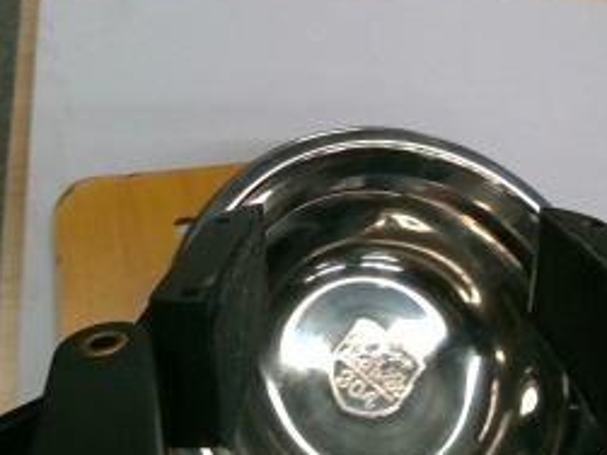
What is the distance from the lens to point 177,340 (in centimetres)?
7.2

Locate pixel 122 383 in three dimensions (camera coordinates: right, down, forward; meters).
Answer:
(-0.021, 0.018, 0.064)

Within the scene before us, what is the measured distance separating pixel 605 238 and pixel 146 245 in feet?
0.495

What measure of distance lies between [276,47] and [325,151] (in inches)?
4.44

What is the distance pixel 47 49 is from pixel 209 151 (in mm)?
83

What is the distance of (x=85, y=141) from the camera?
0.214 metres

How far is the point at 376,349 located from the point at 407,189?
0.188 feet

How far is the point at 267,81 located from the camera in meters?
0.244

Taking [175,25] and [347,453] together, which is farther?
[175,25]

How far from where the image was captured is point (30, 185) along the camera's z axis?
0.202 meters

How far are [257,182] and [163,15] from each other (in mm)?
138

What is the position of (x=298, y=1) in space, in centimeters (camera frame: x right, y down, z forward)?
(-0.2, -11.7, 27.1)

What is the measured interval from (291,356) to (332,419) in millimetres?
24

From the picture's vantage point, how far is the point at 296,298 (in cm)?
18.5

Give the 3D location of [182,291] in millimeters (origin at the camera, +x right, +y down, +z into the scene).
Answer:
(-16, 9, 73)

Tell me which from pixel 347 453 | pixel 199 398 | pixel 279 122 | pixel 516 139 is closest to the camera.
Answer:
pixel 199 398

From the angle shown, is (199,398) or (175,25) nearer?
(199,398)

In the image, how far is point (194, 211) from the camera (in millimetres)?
200

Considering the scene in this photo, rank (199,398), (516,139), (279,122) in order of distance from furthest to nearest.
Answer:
(516,139) → (279,122) → (199,398)

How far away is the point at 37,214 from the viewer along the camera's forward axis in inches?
7.74

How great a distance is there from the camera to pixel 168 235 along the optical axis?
194mm

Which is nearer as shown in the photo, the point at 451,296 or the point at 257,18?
the point at 451,296

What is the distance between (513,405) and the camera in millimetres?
169
